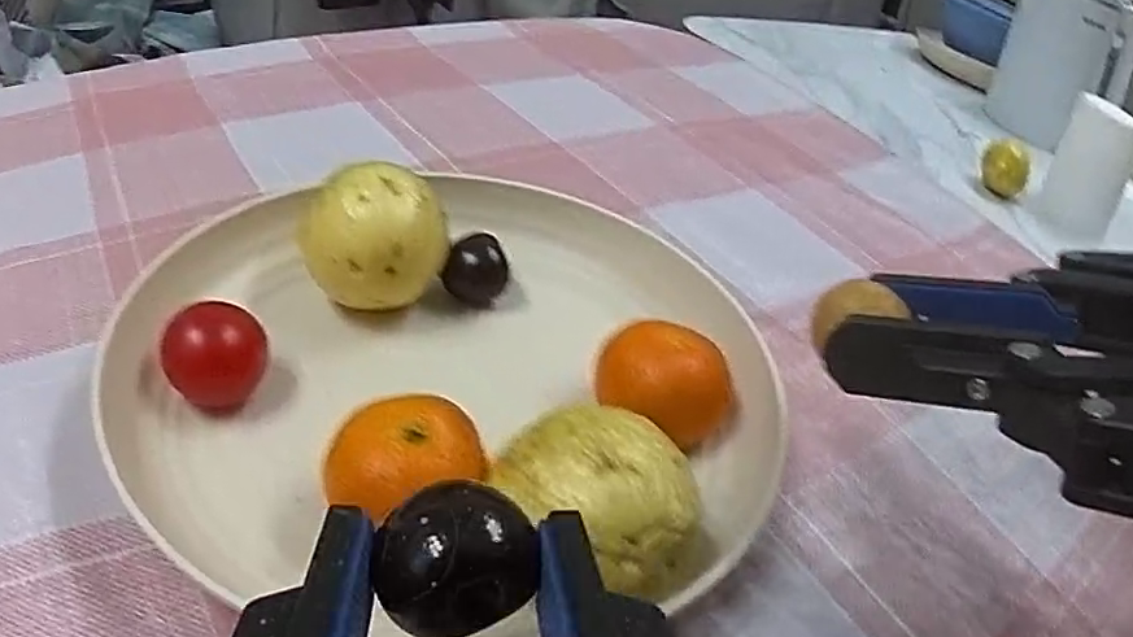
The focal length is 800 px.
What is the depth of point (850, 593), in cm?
19.4
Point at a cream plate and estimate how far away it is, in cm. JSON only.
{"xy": [226, 492], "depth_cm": 20.4}
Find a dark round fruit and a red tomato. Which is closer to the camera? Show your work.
Dark round fruit: at (457, 555), depth ~ 11.1 cm
Red tomato: at (212, 350), depth ~ 21.4 cm
Depths: 11.1 < 21.4
Closer: dark round fruit
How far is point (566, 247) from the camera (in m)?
0.292
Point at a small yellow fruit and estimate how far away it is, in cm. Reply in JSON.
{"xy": [1005, 164], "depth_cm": 60.4}
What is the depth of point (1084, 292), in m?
0.162
